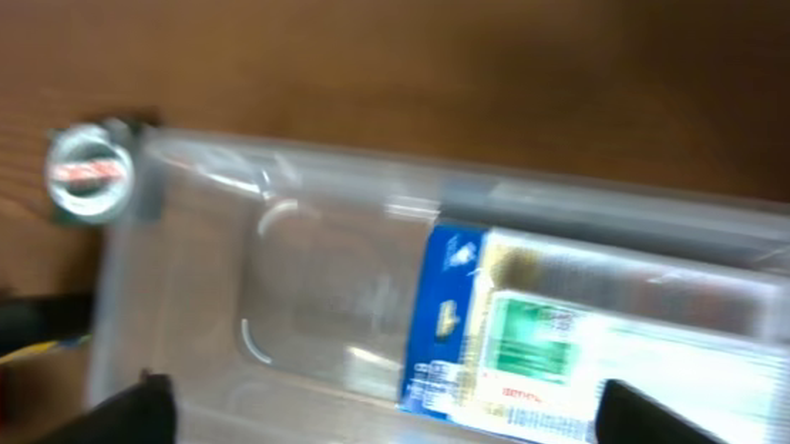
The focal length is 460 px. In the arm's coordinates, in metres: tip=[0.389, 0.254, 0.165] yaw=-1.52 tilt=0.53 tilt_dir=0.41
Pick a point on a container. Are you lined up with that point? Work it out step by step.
Container: pixel (269, 232)
Spot straight below the gripper: (441, 332)
Error right in the image ~ -0.108 m
Error up in the image ~ 0.055 m
Image right, in the arm's axes = (cos(yaw), sin(yaw)) = (cos(-1.52), sin(-1.52)) = (0.051, -0.999)
Image up, in the arm's axes = (-sin(yaw), cos(yaw)) = (0.999, 0.051)
Move = error right * image right + error up * image up = -0.108 * (0.051, -0.999) + 0.055 * (0.999, 0.051) = (0.049, 0.111) m
Target = tip + move = (0.389, 0.254) + (0.049, 0.111) = (0.438, 0.365) m
Length of the move = sqrt(0.049**2 + 0.111**2) = 0.121 m
Lined up (within 0.02 m)? 0.121 >= 0.02, so no
